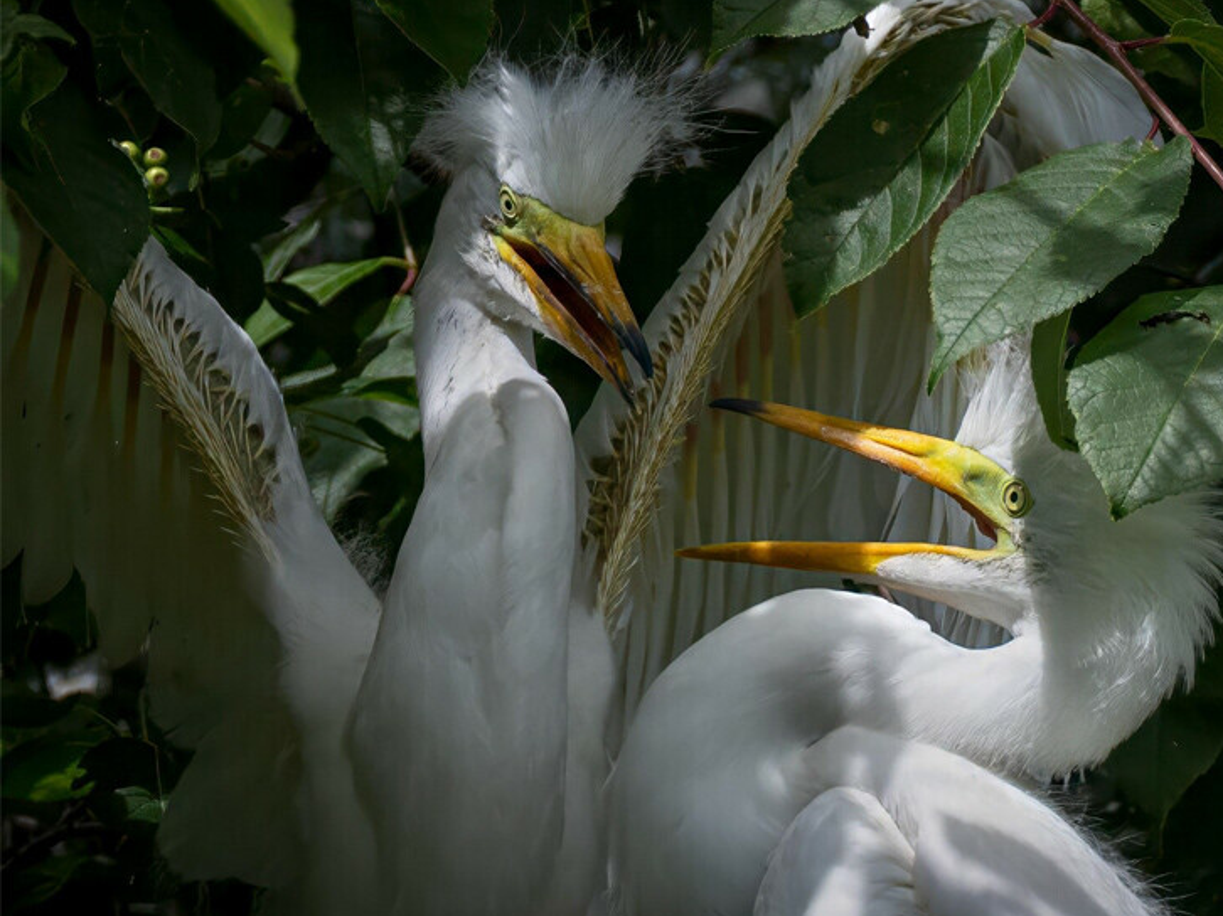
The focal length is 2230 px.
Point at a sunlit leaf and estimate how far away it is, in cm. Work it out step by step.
Pixel: (891, 159)
Edges: (790, 297), (999, 24)
Size in the image = √((999 − 790)² + (297 − 24)²) = 344 px
True size ≈ 10.5 cm
Distance = focal length × true size / size in the image = 2230 × 10.5 / 344 = 68.1 cm
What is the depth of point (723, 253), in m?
0.929
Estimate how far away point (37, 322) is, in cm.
83.4
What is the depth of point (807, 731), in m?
0.905
